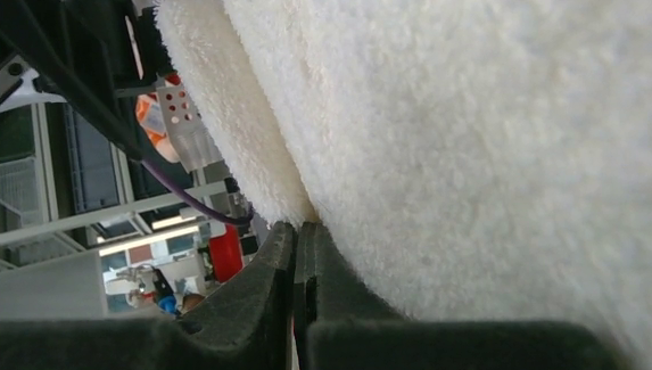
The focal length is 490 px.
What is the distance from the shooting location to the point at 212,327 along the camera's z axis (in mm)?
72

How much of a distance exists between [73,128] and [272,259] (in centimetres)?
245.8

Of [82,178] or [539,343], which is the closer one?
[539,343]

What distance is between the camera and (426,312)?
87 mm

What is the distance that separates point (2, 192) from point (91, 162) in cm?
44.4

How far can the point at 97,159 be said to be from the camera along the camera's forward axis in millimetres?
2207

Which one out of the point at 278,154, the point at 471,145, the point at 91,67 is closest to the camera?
the point at 471,145

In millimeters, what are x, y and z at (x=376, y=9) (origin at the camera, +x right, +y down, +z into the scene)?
(7, -25, 70)

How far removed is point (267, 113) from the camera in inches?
5.82

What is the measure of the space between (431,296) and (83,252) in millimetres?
2681

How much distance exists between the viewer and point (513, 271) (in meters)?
0.06

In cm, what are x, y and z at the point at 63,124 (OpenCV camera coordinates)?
(-123.4, -28.3, 228.7)

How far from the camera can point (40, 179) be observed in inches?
84.80

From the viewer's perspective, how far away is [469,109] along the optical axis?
0.196 ft

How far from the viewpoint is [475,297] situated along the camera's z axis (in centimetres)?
7.3

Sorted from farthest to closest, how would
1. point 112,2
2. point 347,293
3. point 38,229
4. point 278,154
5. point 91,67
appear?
point 38,229, point 112,2, point 91,67, point 278,154, point 347,293

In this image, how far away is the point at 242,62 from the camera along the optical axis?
0.15 m

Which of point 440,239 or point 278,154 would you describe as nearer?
point 440,239

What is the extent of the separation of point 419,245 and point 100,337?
5.8cm

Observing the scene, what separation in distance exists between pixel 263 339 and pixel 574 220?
4.2 centimetres

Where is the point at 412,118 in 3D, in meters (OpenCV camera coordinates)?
(0.013, -0.010, 0.072)

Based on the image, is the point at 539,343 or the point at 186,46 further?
the point at 186,46

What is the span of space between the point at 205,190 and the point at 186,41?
2.08 metres
